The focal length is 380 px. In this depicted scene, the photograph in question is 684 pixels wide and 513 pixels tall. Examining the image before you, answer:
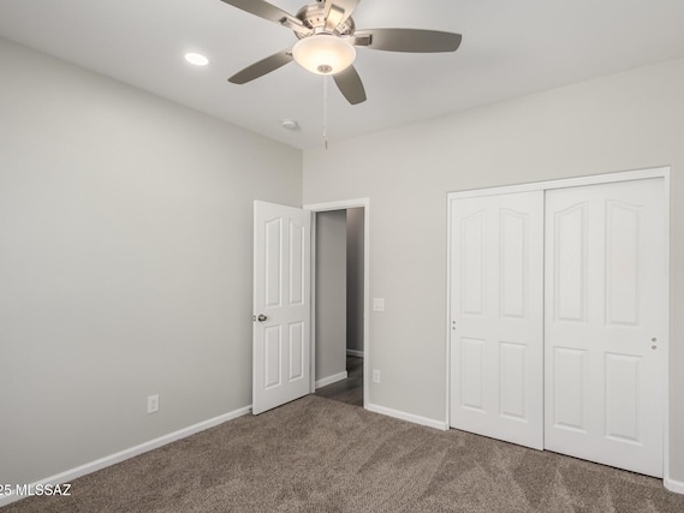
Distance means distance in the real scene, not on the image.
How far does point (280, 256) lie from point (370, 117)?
158 centimetres

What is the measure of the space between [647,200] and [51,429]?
411 centimetres

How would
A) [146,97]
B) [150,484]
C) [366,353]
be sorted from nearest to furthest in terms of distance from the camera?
[150,484] < [146,97] < [366,353]

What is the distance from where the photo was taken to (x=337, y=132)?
3.73 metres

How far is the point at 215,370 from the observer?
3392mm

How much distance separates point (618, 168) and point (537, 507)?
221 cm

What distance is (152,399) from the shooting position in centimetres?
294

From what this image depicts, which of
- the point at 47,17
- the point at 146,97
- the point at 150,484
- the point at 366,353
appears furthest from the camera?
the point at 366,353

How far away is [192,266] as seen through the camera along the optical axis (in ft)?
10.6

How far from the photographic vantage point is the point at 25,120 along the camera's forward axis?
235 centimetres

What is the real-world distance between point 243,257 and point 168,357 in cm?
107

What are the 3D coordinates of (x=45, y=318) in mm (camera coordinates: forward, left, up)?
(2405, 1838, -388)

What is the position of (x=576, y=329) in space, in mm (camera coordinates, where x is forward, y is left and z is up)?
(2713, -1710, -534)

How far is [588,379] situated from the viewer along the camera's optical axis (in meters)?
2.66

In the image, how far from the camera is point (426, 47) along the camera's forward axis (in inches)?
66.5

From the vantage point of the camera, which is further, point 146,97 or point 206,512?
point 146,97

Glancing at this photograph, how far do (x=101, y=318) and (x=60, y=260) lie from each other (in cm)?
47

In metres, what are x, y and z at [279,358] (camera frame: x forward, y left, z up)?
(3.79, 0.62, -1.02)

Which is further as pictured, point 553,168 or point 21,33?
point 553,168

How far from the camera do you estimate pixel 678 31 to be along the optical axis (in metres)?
2.05

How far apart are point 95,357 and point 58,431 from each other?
47 cm

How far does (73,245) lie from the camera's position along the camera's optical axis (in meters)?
2.53

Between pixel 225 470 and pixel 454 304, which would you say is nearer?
pixel 225 470
